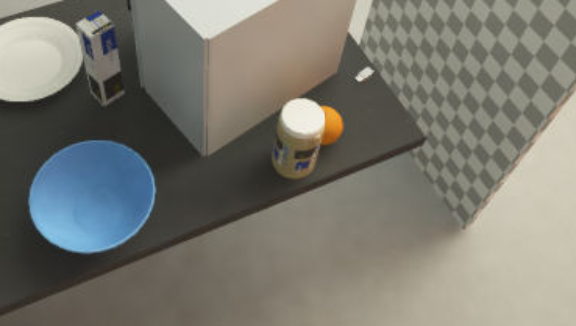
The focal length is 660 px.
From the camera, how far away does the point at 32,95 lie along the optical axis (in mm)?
1152

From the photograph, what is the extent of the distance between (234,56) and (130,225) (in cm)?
32.3

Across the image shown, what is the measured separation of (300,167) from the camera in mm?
1110

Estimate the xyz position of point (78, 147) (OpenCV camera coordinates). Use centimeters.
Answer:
(-34.6, -2.5, 106.0)

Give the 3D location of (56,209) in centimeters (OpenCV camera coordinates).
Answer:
(-37.6, 7.7, 105.0)

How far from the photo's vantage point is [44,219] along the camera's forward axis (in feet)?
3.339

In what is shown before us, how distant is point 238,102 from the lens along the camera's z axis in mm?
1080

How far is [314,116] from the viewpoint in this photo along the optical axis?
3.428ft

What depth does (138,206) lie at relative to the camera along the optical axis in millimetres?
1067

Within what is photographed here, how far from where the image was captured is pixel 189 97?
104.4 cm

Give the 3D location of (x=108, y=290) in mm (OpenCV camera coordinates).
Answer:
(-464, 328, 1695)

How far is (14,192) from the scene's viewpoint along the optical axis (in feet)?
3.520

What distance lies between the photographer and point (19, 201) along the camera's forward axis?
3.497 ft

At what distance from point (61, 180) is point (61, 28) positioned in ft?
1.125
